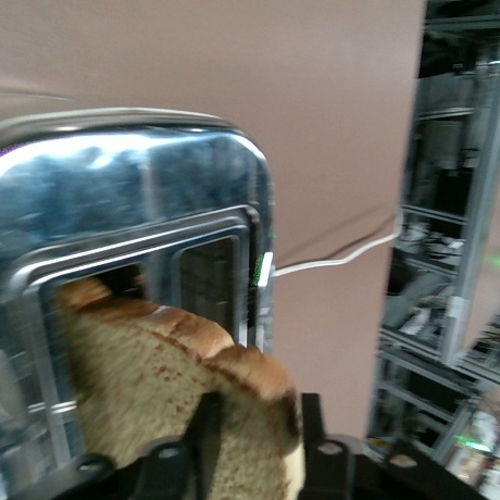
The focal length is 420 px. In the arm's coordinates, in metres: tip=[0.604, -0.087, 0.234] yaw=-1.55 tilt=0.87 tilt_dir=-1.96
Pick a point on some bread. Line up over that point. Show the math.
Bread: pixel (145, 359)
Where the gripper would land: (34, 256)
Gap right in the image ≈ -0.024 m (as if seen from straight overhead; perspective puts the point's pixel right of the landing spot)
Gap up in the image ≈ 0.025 m (as if seen from straight overhead; perspective puts the point's pixel below the landing spot)
Image right, in the arm's axes = (cos(yaw), sin(yaw)) = (cos(-1.55), sin(-1.55)) = (0.021, -1.000)
Image up, in the arm's axes = (-sin(yaw), cos(yaw)) = (1.000, 0.021)
Move = gap right × image right + gap up × image up = -0.024 × (0.021, -1.000) + 0.025 × (1.000, 0.021) = (0.024, 0.025) m
New position = tip + move = (0.604, -0.087) + (0.024, 0.025) = (0.628, -0.062) m
Length of the move = √(0.024² + 0.025²) = 0.035 m
Lined up already (within 0.02 m)? 0.035 ≥ 0.02, so no
